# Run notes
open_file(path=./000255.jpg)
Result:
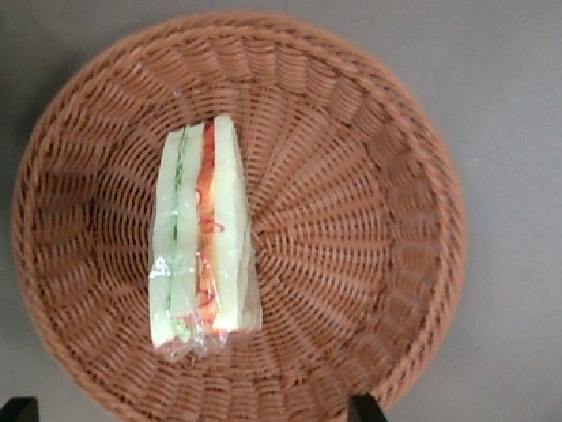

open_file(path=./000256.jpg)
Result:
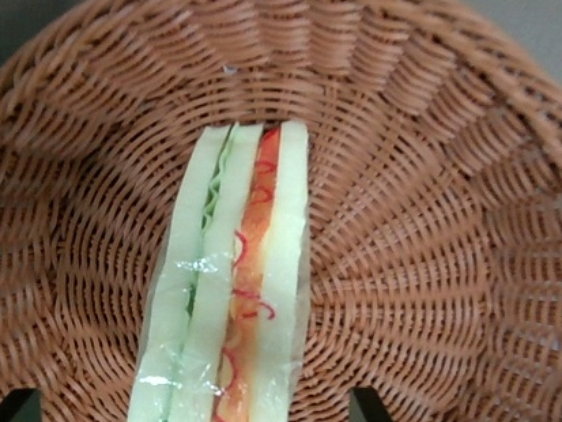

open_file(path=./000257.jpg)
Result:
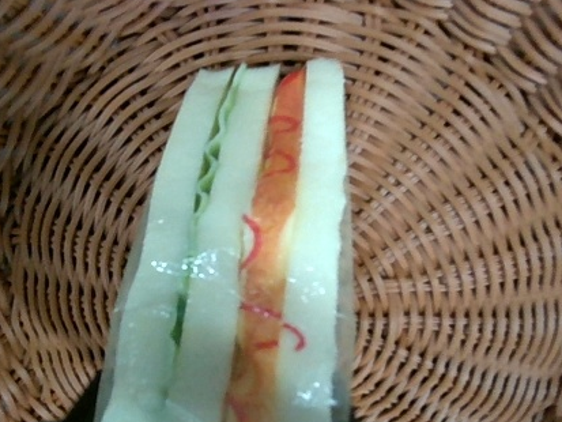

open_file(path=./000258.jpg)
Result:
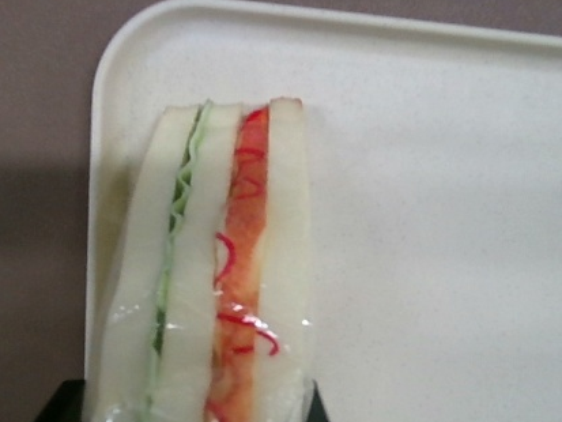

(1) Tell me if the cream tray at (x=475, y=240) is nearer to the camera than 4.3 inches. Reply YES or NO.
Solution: NO.
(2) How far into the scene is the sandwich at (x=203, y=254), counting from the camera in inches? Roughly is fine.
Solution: 5
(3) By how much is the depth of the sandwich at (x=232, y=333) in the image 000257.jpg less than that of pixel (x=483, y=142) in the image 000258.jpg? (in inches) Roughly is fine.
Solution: 3
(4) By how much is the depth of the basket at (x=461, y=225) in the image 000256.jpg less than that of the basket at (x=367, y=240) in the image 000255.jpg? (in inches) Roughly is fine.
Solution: 5
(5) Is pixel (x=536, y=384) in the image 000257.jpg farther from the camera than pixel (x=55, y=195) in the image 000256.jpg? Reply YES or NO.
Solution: NO.
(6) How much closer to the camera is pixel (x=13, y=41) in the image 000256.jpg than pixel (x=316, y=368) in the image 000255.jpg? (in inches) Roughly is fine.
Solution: 5
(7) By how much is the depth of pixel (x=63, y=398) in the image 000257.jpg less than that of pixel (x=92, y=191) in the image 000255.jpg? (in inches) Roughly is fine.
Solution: 7
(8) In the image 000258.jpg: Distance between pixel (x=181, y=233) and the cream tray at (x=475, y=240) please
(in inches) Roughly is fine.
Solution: 5
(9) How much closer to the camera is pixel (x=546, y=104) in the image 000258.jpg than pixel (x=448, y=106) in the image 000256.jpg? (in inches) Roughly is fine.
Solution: 1
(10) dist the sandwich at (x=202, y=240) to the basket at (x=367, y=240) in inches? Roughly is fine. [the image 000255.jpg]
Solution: 5
